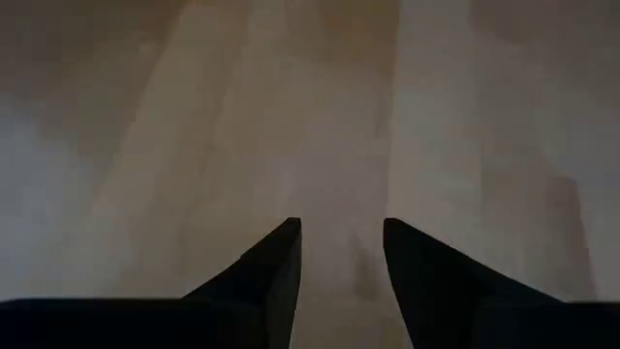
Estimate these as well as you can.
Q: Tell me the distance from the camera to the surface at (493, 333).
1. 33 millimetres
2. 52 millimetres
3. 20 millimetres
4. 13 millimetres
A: 2. 52 millimetres
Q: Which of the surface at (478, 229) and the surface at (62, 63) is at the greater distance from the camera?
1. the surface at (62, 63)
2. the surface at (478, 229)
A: 1. the surface at (62, 63)
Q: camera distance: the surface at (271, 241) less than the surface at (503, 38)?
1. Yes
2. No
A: 1. Yes
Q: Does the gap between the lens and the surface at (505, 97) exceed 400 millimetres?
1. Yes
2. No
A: 2. No
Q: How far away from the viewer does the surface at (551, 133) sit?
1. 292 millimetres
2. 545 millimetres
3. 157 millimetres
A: 3. 157 millimetres
